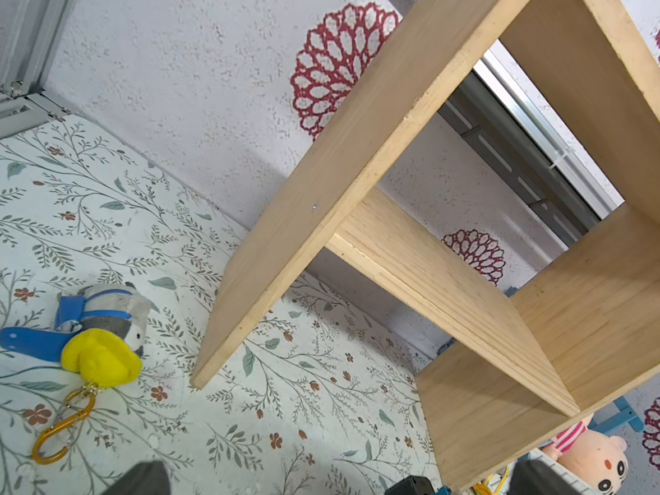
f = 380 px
<question>Between the surface at (199,89) and the surface at (574,359), what's the distance (cm)? Use a full sentence.</question>
<answer>The Euclidean distance from the surface at (199,89) to the surface at (574,359) measures 64.6 cm.</answer>
<question>please estimate depth for the surface at (94,465)
(in cm) Use a full sentence.</question>
<answer>Measured from the camera, the surface at (94,465) is 27.6 cm away.</answer>
<question>Estimate depth: the surface at (157,47). (in cm) Use a full sentence.</question>
<answer>Measured from the camera, the surface at (157,47) is 58.2 cm away.</answer>
<question>I need to know which of the surface at (574,359) and the surface at (290,82) is farther from the camera. Use a full sentence.</question>
<answer>Checking the surface at (574,359) against the surface at (290,82), the farther from the camera turns out to be the surface at (290,82).</answer>
